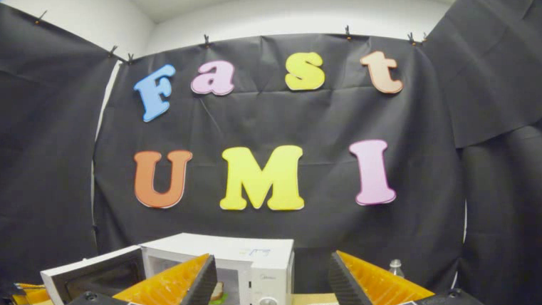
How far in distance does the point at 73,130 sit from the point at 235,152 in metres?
0.900

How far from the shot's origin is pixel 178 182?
94.9 centimetres

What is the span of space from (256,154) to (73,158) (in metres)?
0.957

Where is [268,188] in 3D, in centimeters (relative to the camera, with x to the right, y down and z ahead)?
(-1.1, 16.7, 92.2)

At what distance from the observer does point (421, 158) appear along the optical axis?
850 millimetres

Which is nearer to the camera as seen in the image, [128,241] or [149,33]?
[128,241]

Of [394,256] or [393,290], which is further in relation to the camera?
[394,256]

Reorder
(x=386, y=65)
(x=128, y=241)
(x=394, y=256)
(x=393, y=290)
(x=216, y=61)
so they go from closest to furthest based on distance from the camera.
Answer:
(x=393, y=290)
(x=394, y=256)
(x=128, y=241)
(x=386, y=65)
(x=216, y=61)

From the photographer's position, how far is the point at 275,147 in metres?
0.972

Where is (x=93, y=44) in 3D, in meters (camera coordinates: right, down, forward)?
(-1.080, -0.792, 0.935)

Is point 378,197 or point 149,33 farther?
point 149,33

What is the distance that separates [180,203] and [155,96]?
660 mm

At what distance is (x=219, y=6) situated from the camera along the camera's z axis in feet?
6.063

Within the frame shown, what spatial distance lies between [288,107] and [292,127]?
0.108 metres

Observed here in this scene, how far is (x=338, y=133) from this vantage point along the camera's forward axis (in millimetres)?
945

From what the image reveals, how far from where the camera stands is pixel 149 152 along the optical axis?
999 millimetres

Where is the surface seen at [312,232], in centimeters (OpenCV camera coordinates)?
(16.6, 35.6, 83.9)

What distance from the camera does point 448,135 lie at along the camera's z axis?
33.01 inches

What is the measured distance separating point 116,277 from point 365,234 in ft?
2.836

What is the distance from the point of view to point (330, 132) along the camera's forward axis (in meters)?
0.954

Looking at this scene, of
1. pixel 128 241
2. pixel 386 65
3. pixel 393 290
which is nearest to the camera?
pixel 393 290

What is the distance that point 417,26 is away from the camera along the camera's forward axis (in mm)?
1373

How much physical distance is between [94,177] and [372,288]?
4.349ft
